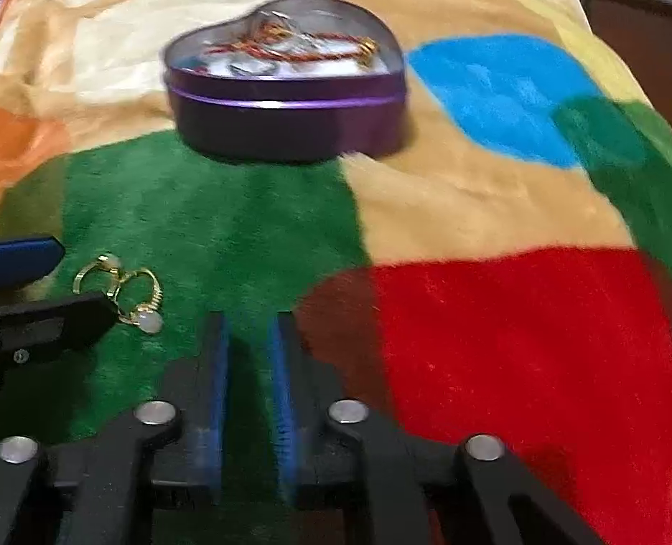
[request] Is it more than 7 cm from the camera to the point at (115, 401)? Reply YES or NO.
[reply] YES.
